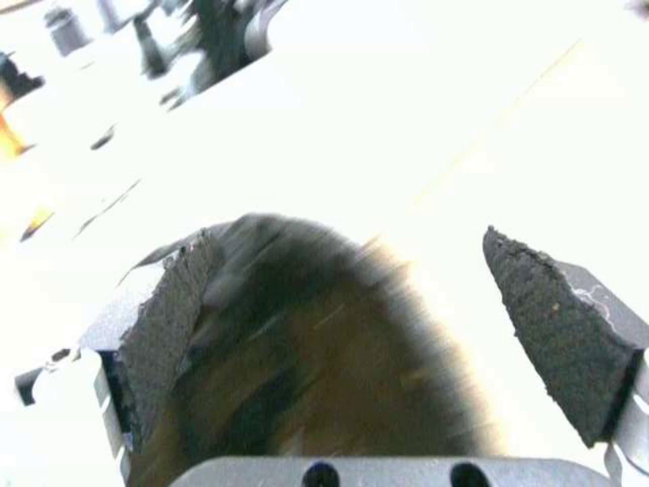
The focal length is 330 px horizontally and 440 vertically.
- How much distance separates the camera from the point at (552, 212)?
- 0.798 meters
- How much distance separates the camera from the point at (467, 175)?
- 0.990 meters
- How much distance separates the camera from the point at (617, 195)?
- 0.778 meters
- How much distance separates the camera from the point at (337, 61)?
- 0.681 meters
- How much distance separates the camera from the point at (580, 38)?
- 1.343 meters
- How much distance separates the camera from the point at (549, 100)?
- 1.139 meters
